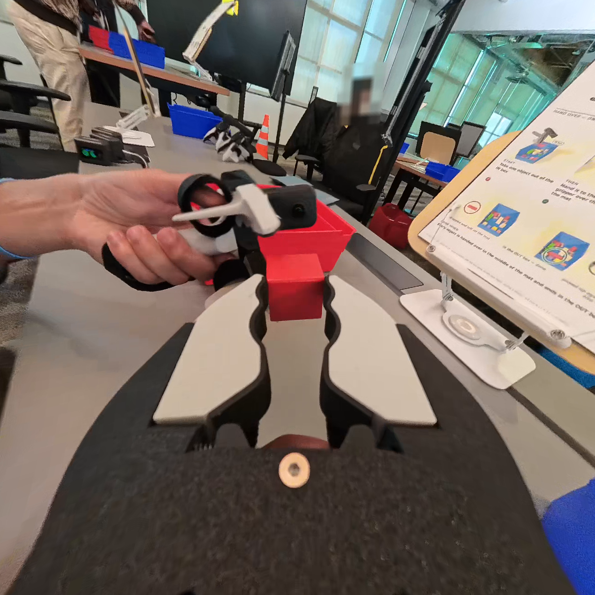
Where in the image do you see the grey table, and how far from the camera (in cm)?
[97, 323], 31.0 cm

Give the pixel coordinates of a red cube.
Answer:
(294, 287)

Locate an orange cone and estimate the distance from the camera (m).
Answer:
(265, 135), 2.843 m

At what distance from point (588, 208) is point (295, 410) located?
44.7cm

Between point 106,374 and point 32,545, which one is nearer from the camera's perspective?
point 32,545

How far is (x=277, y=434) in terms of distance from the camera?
26.1 cm

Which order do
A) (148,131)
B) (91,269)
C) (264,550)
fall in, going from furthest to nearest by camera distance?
1. (148,131)
2. (91,269)
3. (264,550)

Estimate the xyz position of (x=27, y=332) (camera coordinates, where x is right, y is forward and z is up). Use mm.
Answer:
(-304, 281, -39)

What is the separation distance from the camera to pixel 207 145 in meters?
1.224

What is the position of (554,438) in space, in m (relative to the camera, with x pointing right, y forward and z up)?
(0.351, 0.341, -0.193)

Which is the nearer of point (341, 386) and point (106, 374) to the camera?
point (341, 386)

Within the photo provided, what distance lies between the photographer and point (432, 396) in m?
0.068

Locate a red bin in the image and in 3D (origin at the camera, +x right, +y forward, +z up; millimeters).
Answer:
(309,238), at (21, 430, 102)

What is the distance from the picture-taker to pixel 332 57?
4.719 meters

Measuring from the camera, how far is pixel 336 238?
18.13 inches

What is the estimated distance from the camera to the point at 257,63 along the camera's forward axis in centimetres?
309.5

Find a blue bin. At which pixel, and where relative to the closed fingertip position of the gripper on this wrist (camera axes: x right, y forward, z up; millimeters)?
[188,121], offset (-532, 1082, 852)

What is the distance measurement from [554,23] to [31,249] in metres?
6.299

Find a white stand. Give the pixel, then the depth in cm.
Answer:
(496, 364), 42.8 cm

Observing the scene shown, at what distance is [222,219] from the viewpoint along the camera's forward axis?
21.3 centimetres

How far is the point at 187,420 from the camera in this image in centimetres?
6.2

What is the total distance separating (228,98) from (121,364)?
16.652 ft

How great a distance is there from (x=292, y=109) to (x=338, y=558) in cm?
612.1
